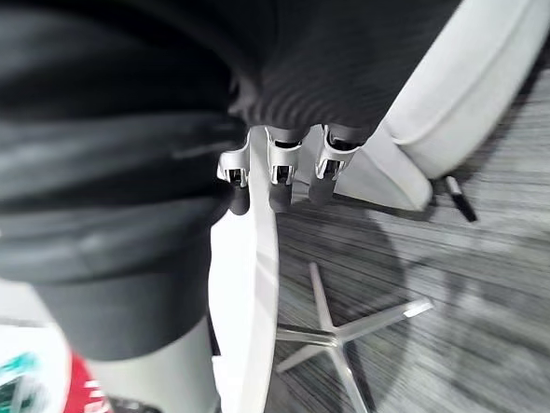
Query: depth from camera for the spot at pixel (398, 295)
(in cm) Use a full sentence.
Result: The spot at pixel (398, 295) is at a depth of 64.6 centimetres.
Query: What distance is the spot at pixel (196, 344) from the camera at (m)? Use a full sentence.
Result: Relative to the camera, the spot at pixel (196, 344) sits at a depth of 0.063 metres.
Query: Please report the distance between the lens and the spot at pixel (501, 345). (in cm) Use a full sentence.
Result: Along the camera's viewing axis, the spot at pixel (501, 345) is 49.2 centimetres out.
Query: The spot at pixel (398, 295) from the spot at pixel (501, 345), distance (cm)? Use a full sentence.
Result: distance from the spot at pixel (398, 295) to the spot at pixel (501, 345) is roughly 19.6 centimetres
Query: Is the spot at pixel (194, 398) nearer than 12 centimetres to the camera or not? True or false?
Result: true
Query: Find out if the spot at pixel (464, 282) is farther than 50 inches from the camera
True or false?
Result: false
